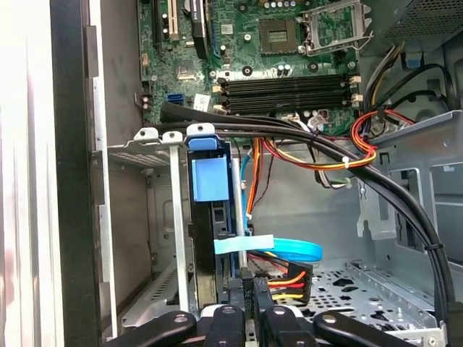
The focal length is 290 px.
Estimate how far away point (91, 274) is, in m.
0.157
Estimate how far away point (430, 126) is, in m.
0.213
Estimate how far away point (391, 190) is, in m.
0.222
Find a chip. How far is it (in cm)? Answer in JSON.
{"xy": [278, 39], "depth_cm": 32.3}
